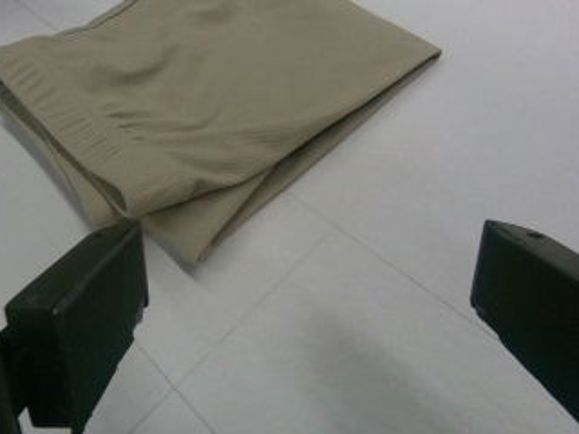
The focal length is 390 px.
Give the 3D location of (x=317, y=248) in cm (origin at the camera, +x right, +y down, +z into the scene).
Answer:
(1.2, 1.4, 17.1)

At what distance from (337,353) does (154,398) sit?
0.225 feet

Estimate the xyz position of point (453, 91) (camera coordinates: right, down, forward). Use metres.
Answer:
(0.090, -0.070, 0.220)

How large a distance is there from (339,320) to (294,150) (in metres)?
0.085

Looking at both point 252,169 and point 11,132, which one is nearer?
point 252,169

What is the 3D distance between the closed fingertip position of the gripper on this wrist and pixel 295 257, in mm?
57

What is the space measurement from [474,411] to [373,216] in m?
0.083

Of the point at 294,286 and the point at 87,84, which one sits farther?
the point at 87,84

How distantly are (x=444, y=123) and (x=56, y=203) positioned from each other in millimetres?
200

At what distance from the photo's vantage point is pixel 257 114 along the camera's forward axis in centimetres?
19.4

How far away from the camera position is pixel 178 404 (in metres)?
0.139

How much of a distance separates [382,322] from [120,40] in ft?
0.688

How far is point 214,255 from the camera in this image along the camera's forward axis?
0.560ft

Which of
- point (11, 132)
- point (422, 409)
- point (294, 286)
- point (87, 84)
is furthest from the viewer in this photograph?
point (11, 132)

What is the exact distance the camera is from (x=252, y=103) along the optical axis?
19.9cm

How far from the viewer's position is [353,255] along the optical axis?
16.8 centimetres

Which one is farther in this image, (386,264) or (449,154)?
(449,154)

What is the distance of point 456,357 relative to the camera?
5.70 inches

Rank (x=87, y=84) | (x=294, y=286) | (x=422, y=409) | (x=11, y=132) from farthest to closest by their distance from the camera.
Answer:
(x=11, y=132), (x=87, y=84), (x=294, y=286), (x=422, y=409)

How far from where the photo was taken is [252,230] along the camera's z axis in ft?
0.579

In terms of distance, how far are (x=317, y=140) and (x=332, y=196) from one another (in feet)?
0.105

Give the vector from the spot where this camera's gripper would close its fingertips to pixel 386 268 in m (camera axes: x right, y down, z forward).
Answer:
(0.036, 0.015, 0.052)

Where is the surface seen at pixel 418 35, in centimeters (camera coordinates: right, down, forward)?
(8.1, -11.5, 25.1)

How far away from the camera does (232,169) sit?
0.552 ft

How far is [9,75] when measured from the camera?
183 mm

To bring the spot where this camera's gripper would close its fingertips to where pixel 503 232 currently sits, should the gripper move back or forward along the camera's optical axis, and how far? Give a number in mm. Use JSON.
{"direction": "back", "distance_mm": 34}

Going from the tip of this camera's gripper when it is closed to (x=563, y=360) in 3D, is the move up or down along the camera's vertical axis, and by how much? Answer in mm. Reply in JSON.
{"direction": "down", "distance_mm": 19}
